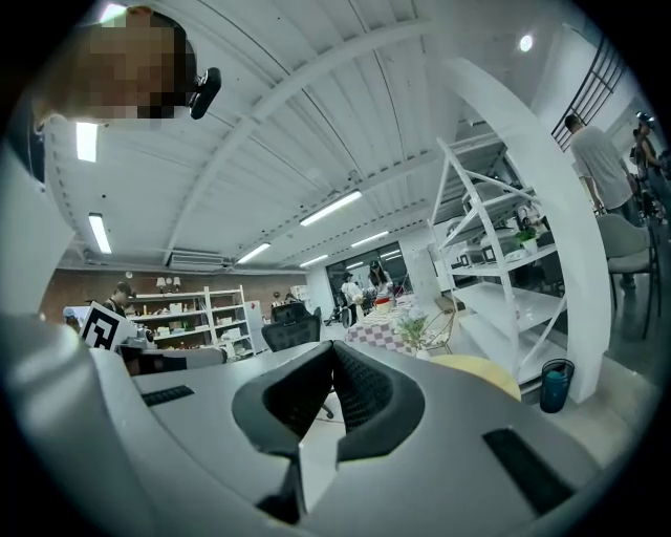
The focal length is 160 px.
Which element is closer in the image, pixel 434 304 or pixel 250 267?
pixel 434 304

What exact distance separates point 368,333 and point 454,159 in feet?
5.535

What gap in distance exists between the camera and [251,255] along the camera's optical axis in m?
3.594

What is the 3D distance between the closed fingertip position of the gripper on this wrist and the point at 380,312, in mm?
2020

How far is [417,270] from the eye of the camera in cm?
506.1

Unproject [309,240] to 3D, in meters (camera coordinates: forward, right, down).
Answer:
(4.737, -0.770, -0.727)

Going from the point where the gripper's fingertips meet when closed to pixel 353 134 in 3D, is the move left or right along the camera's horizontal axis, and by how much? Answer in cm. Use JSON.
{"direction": "right", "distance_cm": 24.1}

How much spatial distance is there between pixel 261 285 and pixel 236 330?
1.978 m

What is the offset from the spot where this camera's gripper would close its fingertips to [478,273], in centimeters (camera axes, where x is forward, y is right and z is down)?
(95.7, 121.1, 1.9)

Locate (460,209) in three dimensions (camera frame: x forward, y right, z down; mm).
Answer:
(1961, 1901, -839)

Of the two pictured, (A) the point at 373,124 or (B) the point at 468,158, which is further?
(A) the point at 373,124

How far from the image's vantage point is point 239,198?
2210 millimetres

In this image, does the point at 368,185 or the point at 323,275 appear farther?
the point at 323,275

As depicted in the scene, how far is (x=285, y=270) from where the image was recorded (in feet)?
19.188

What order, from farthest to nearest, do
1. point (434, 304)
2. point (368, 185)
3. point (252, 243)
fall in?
1. point (434, 304)
2. point (252, 243)
3. point (368, 185)

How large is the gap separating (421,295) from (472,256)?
12.743 ft

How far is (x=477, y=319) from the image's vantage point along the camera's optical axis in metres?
1.907

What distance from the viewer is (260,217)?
2.896m

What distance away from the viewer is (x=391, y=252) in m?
5.459

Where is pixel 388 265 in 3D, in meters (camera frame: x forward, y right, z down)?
(5.439, 1.883, 0.044)

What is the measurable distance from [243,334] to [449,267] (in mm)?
6836

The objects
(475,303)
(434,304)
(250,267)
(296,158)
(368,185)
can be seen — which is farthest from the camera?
(250,267)

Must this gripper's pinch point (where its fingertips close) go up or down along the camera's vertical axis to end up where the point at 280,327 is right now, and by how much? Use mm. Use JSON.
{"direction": "down", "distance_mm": 493}

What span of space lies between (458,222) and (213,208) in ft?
12.043

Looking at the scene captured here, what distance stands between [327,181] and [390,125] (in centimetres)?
114.1

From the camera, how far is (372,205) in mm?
3561

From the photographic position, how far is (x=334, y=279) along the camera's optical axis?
546.5 cm
